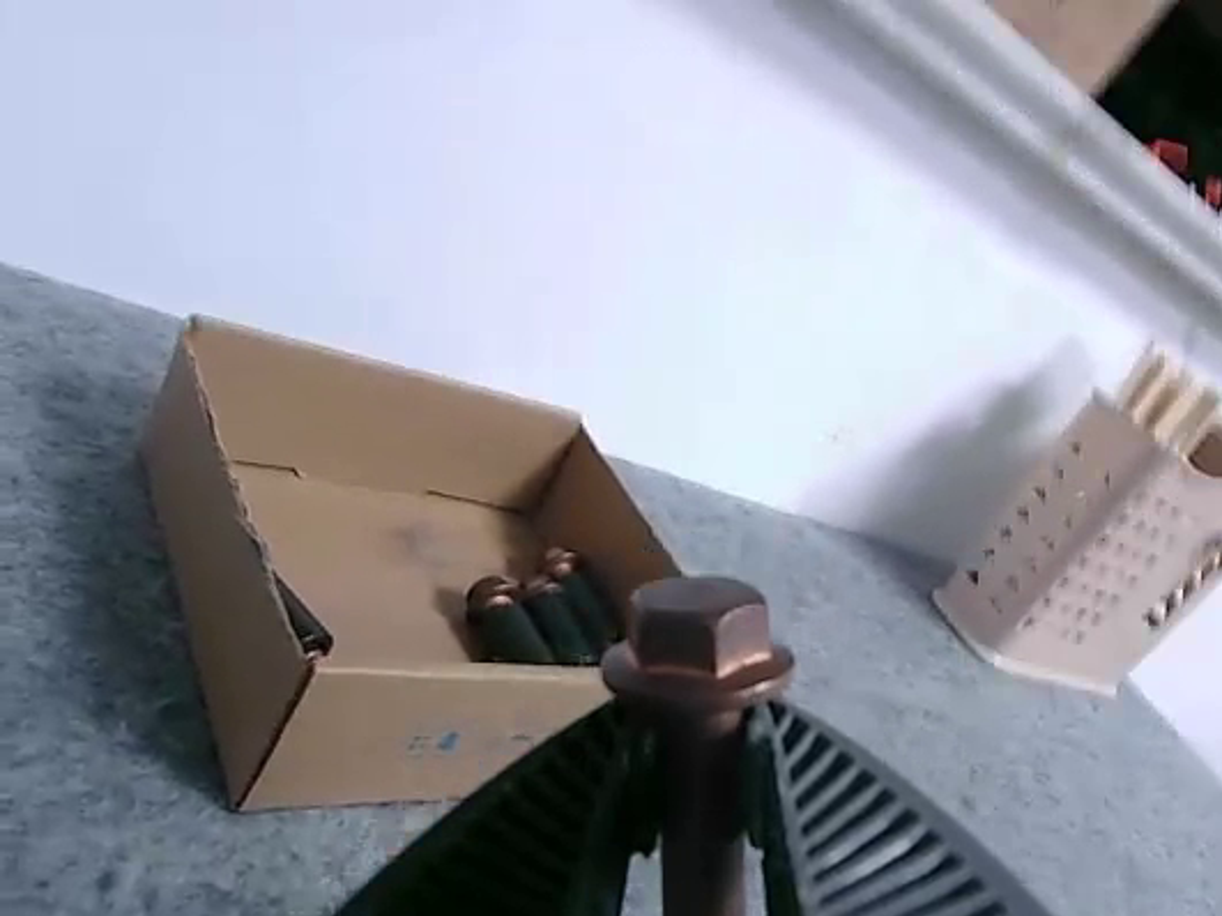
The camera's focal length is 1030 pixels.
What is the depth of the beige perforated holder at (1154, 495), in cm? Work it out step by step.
Physical size ~ 19.2 cm
Edges: (1004, 669), (1219, 419)
Size in the image = sqrt((1219 - 1004)**2 + (669 - 419)**2) = 330 px
Depth = focal length * physical size / size in the image = 1030 * 19.2 / 330 = 59.9 cm
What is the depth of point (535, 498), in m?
0.433
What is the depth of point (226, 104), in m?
0.375
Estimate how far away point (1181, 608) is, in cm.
64.2
